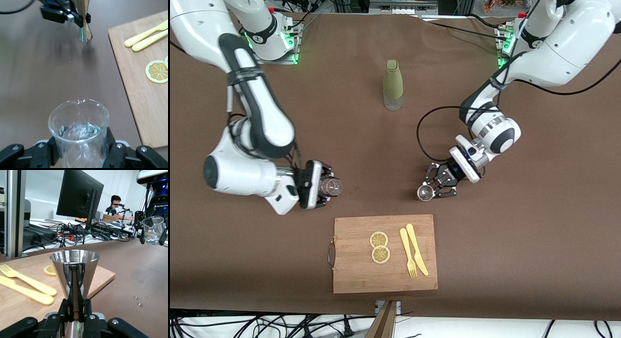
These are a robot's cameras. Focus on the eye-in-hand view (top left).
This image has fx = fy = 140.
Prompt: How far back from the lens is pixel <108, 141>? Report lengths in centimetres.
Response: Roughly 11.5 centimetres.

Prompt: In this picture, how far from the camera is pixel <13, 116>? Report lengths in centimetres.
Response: Roughly 38.8 centimetres.

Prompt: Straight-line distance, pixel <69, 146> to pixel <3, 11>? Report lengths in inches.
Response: Roughly 31.2 inches.

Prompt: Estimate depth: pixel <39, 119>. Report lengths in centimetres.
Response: Roughly 35.6 centimetres.

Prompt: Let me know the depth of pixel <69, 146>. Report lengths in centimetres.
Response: Roughly 11.2 centimetres.

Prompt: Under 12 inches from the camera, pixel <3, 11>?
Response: No.

